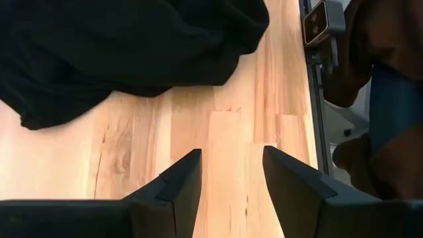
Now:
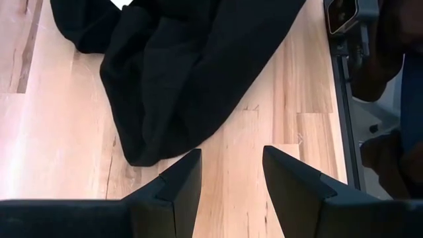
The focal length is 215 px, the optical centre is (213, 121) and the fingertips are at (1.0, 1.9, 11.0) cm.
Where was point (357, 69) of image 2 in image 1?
[328, 76]
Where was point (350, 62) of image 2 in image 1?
[323, 70]
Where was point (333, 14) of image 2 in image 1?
[308, 26]
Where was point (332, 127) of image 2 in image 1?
[306, 128]
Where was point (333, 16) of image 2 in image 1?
[308, 29]
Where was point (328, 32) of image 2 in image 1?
[304, 42]
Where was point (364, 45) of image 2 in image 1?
[334, 56]
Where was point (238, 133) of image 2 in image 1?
[222, 133]
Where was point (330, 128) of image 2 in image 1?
[305, 129]
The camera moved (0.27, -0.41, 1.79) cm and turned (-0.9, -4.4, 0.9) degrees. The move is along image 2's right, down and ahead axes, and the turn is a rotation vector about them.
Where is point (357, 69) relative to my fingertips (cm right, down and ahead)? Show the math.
Same point in image 1: (328, 76)
Lens distortion: small
With the camera's turn undone = (328, 76) rotated by (0.9, 4.4, -0.9) degrees = (350, 68)
Shift in x = 350 − 357 = -7 px, too small to triangulate
Depth ≈ 24.7 cm
Right of the camera ≈ 16.9 cm
Down from the camera ≈ -6.1 cm
From the fingertips = (right, down, depth) − fingertips = (16.9, -6.1, 24.7) − (1.0, 1.9, 11.0) = (15.9, -8.0, 13.7) cm
Between the fingers? no
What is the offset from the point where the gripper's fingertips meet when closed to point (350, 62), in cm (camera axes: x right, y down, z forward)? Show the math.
Same point in image 1: (323, 70)
Lens distortion: small
With the camera's turn undone = (323, 70) rotated by (0.9, 4.4, -0.9) degrees = (344, 62)
Shift in x = 344 − 350 = -6 px, too small to triangulate
Depth ≈ 25.8 cm
Right of the camera ≈ 16.7 cm
Down from the camera ≈ -7.1 cm
From the fingertips = (right, down, depth) − fingertips = (16.7, -7.1, 25.8) − (1.0, 1.9, 11.0) = (15.7, -9.0, 14.8) cm
Between the fingers? no
